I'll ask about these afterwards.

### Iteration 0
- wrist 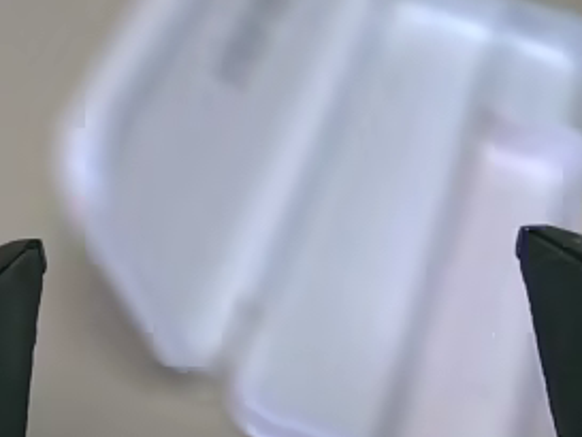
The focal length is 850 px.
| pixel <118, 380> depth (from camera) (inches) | 9.1 |

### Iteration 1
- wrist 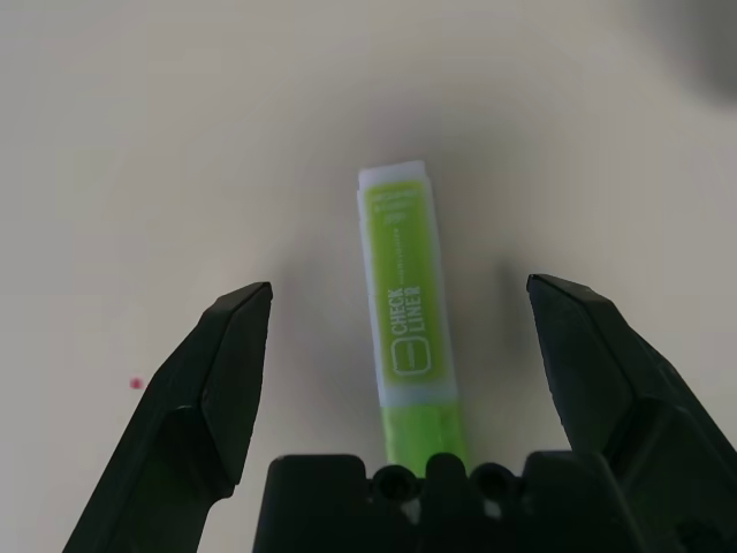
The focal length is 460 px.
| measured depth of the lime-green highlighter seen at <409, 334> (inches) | 5.6 |
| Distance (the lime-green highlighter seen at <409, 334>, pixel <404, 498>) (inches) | 3.2 |
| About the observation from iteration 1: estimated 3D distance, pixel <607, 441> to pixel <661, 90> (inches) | 4.8 |
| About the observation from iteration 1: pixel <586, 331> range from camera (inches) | 3.6 |

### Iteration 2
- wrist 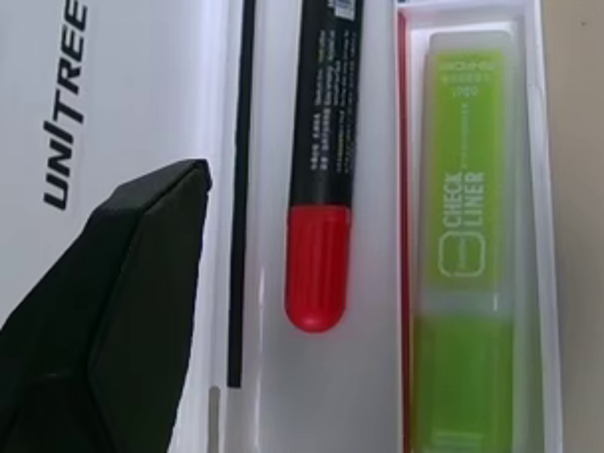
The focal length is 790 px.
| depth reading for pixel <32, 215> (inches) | 7.4 |
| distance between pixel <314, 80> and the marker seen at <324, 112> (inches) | 0.4 |

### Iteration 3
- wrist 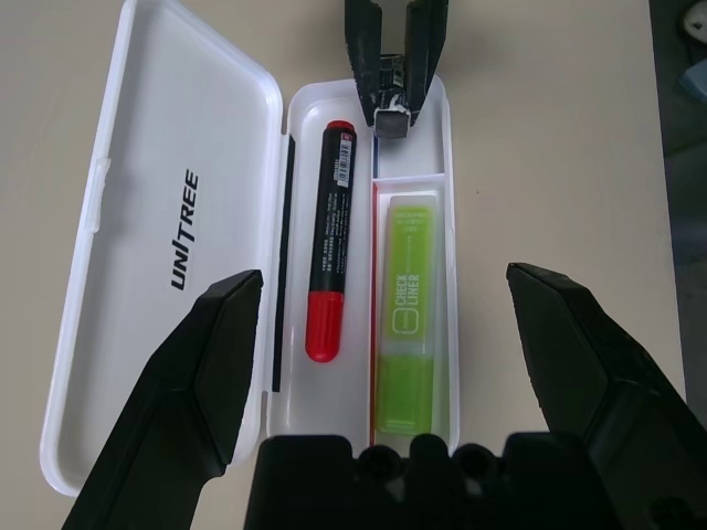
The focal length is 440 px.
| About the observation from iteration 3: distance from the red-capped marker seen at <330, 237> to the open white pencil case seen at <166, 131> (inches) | 3.4 |
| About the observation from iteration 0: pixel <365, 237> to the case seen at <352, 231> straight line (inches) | 0.2 |
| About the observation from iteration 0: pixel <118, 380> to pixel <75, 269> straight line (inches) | 1.5 |
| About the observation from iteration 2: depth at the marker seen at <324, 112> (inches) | 8.5 |
